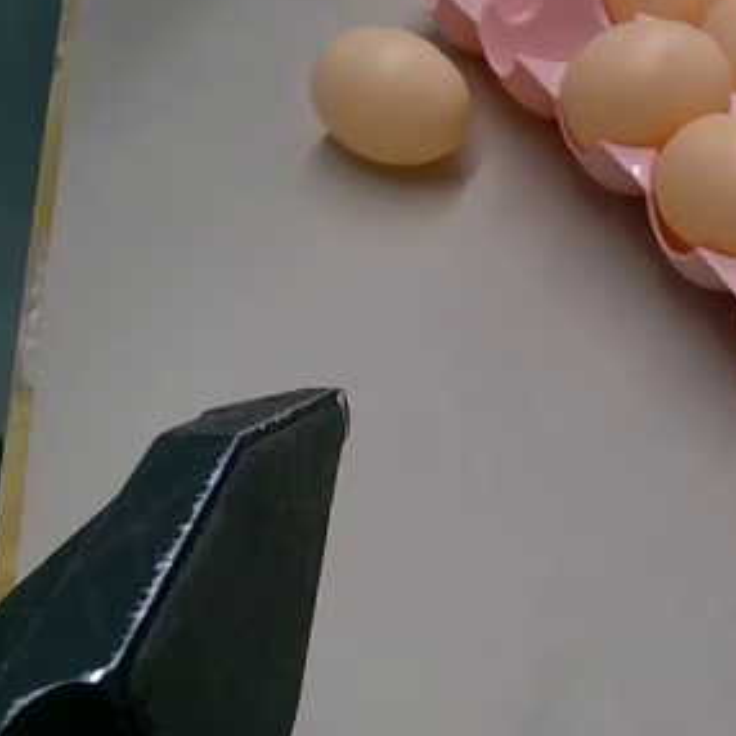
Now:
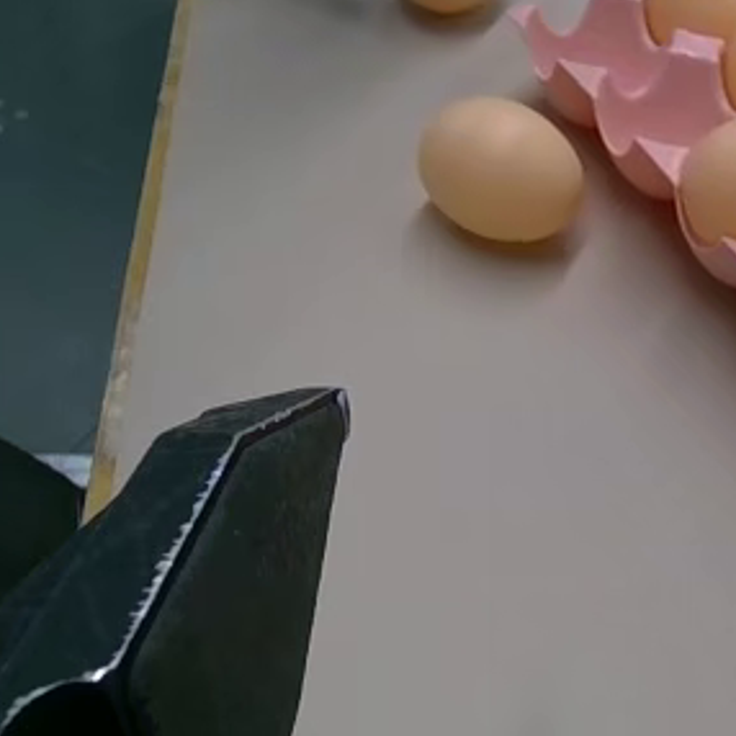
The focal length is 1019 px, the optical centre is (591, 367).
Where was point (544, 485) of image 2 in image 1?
[445, 384]
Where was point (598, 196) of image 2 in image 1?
[486, 116]
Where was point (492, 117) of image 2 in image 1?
[380, 46]
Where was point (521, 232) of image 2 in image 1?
[416, 156]
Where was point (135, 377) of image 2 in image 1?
[46, 312]
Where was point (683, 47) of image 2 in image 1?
out of view
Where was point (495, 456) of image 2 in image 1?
[397, 362]
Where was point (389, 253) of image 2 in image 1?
[288, 183]
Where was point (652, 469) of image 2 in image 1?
[548, 364]
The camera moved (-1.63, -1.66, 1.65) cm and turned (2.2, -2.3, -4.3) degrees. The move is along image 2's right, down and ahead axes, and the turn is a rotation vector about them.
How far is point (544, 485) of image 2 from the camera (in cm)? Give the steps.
In image 1: (445, 384)
Lens distortion: small
Without the rotation = (445, 384) rotated by (-2.2, 2.3, 4.3) degrees = (484, 414)
Shift in y = 414 - 485 = -71 px
Pixels from centre = 414 - 367 = 47 px
Depth = (focal length · move down - pixels from centre · move ahead) / shift = (1019 · (-1.66) - 47 · 1.65) / (-71) = (-1691.54 - 77.55) / (-71) = -1769.09 / (-71) = 24.9 cm
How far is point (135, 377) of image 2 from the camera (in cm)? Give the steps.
In image 1: (46, 312)
Lens distortion: small
Without the rotation = (46, 312) rotated by (-2.2, 2.3, 4.3) degrees = (103, 314)
Shift in y = 314 - 377 = -63 px
Pixels from centre = 314 - 367 = -53 px
Depth = (focal length · move down - pixels from centre · move ahead) / shift = (1019 · (-1.66) - (-53) · 1.65) / (-63) = (-1691.54 - (-87.45)) / (-63) = -1604.09 / (-63) = 25.5 cm
